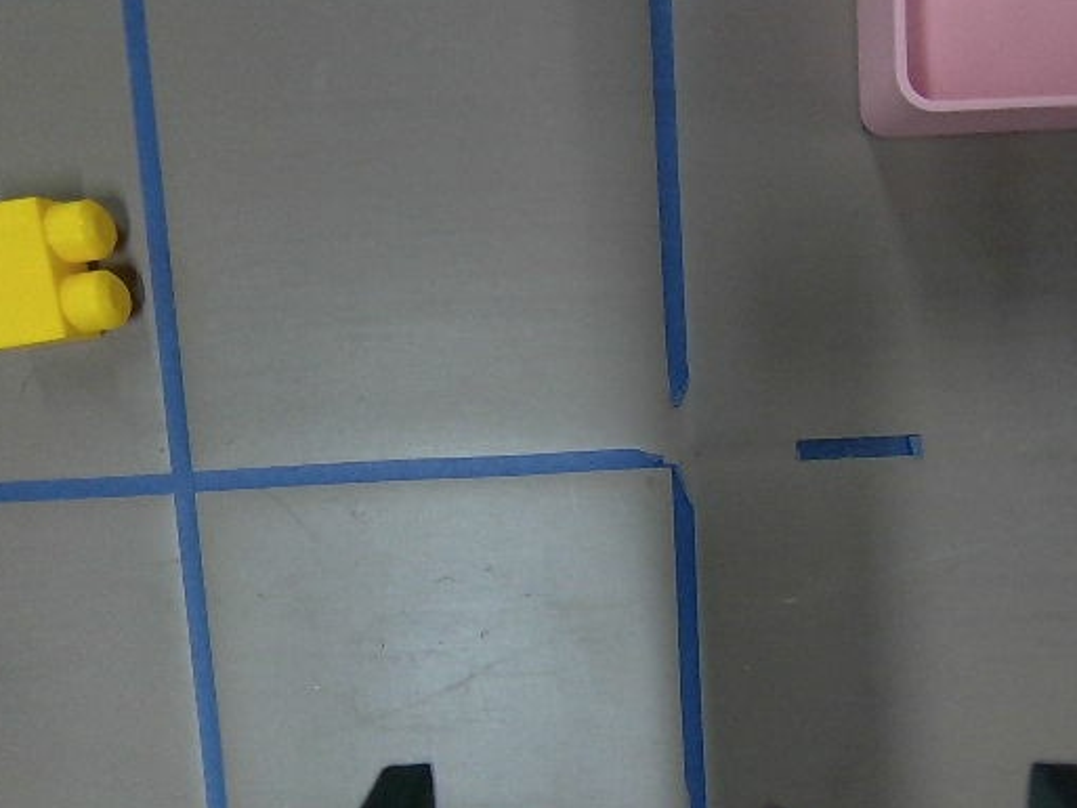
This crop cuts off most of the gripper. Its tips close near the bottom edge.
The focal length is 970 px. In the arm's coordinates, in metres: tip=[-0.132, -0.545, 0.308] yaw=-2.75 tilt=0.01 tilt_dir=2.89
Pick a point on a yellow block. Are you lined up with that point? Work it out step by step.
Yellow block: pixel (43, 290)
Going straight down, the gripper lands at: (682, 474)
Error right in the picture: about -0.283 m
Error up in the picture: about 0.090 m
Picture right, in the arm's axes = (cos(yaw), sin(yaw)) = (cos(-2.75), sin(-2.75)) = (-0.924, -0.382)
Picture up, in the arm's axes = (-sin(yaw), cos(yaw)) = (0.382, -0.924)
Move = error right * picture right + error up * picture up = -0.283 * (-0.924, -0.382) + 0.090 * (0.382, -0.924) = (0.296, 0.025) m
New position = tip + move = (-0.132, -0.545) + (0.296, 0.025) = (0.164, -0.520) m
Distance to move = sqrt(0.296^2 + 0.025^2) = 0.297 m
Lined up (within 0.02 m)? 0.297 >= 0.02, so no
